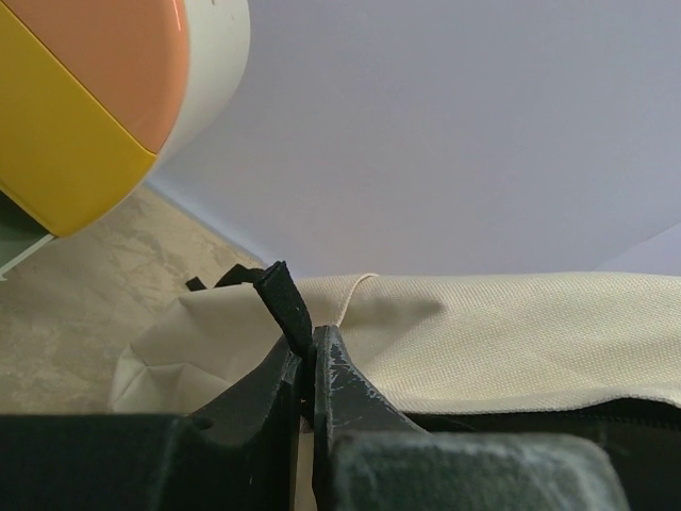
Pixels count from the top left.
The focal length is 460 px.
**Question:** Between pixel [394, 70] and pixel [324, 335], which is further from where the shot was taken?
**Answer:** Pixel [394, 70]

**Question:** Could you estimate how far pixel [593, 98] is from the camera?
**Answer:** About 583 millimeters

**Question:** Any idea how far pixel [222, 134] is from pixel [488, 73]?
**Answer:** About 317 millimeters

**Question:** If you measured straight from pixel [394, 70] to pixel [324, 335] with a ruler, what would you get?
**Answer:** About 446 millimeters

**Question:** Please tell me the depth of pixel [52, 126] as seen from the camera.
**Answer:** About 230 millimeters

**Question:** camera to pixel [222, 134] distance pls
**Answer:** About 529 millimeters

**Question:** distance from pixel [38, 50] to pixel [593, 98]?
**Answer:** About 604 millimeters

